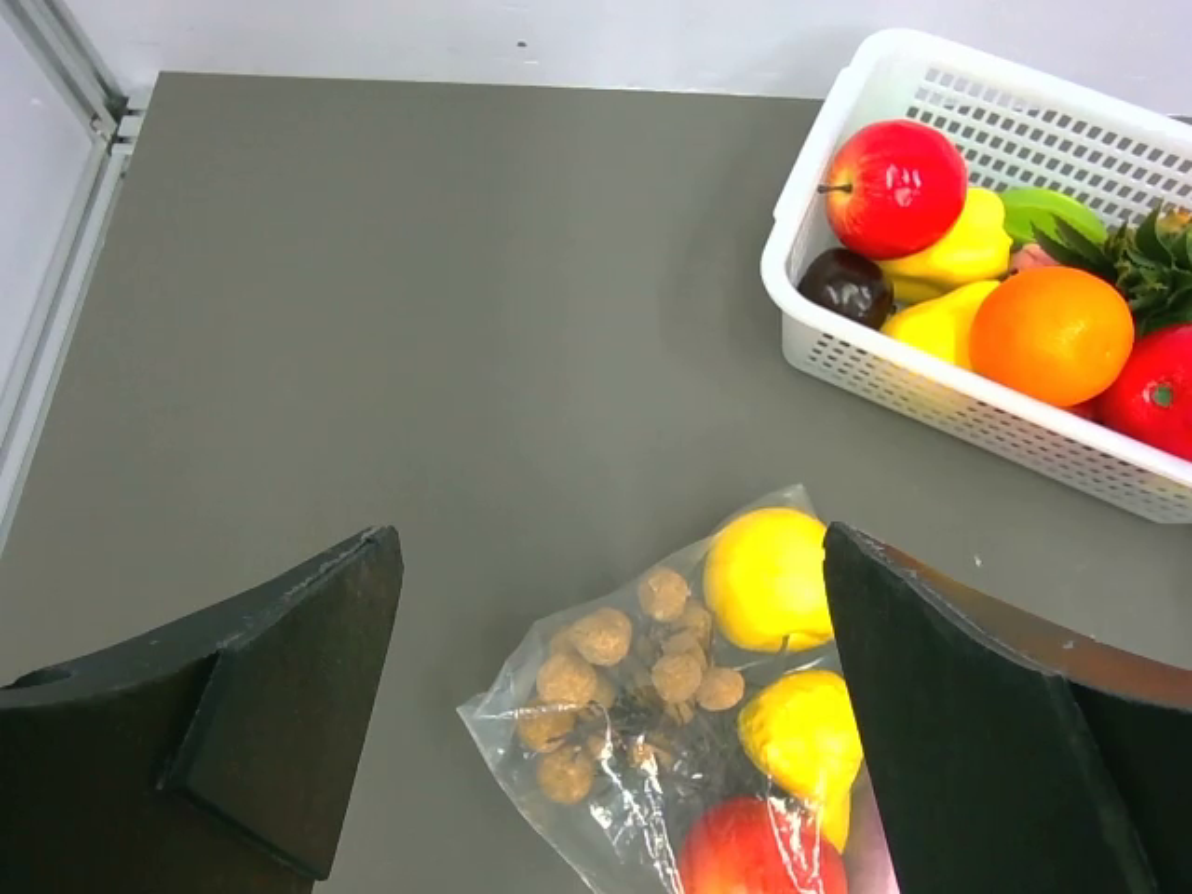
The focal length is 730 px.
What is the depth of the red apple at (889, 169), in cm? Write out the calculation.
Real size ≈ 7.9 cm
Opposite edges: (874, 123), (916, 251)
Size in the image = √((916 - 874)² + (251 - 123)²) = 135 px
Depth = focal length · real size / size in the image = 730 · 7.9 / 135 = 42.7 cm
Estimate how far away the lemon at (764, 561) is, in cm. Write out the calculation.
Real size ≈ 7.3 cm
Opposite edges: (760, 509), (771, 650)
Size in the image = √((771 - 760)² + (650 - 509)²) = 141 px
Depth = focal length · real size / size in the image = 730 · 7.3 / 141 = 37.8 cm
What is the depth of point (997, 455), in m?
0.48
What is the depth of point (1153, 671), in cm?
7.6
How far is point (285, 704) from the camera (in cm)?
9.8
